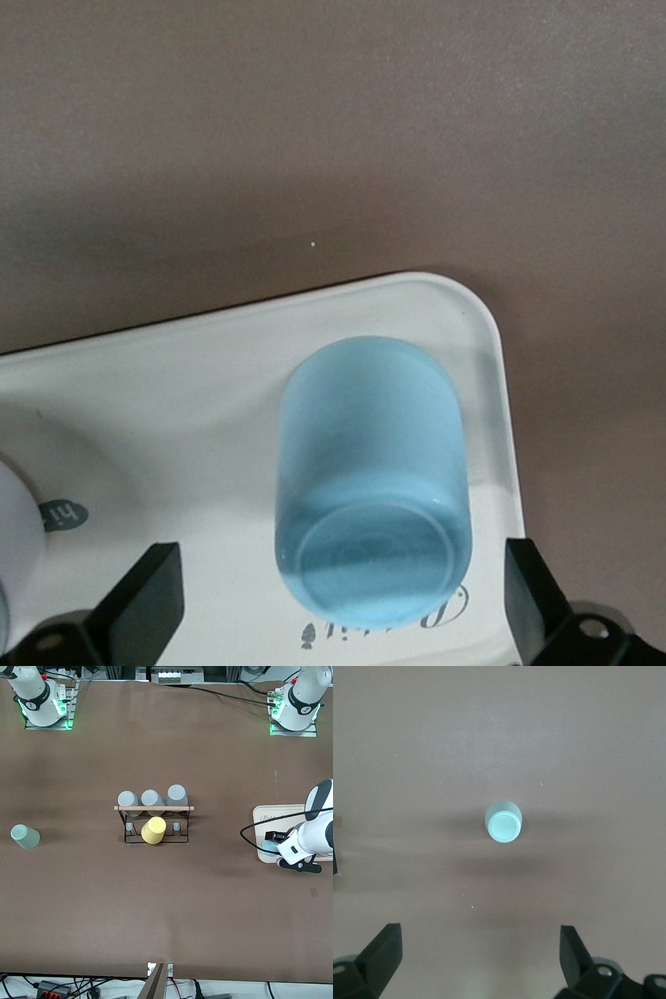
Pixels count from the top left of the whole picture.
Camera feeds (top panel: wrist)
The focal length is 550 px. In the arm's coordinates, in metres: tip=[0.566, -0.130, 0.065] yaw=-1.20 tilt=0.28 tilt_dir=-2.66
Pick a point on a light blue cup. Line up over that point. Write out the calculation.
Light blue cup: at (374, 481)
Where the gripper would land: (345, 550)
Error right in the picture: about 0.009 m
Error up in the picture: about 0.033 m
Picture right, in the arm's axes = (cos(yaw), sin(yaw)) = (cos(-1.20), sin(-1.20)) = (0.362, -0.932)
Picture up, in the arm's axes = (-sin(yaw), cos(yaw)) = (0.932, 0.362)
Move = error right * picture right + error up * picture up = 0.009 * (0.362, -0.932) + 0.033 * (0.932, 0.362) = (0.034, 0.004) m
New position = tip + move = (0.566, -0.130) + (0.034, 0.004) = (0.600, -0.126) m
Distance to move = sqrt(0.034^2 + 0.004^2) = 0.034 m
Lined up before moving (within 0.02 m)? 0.034 >= 0.02, so no
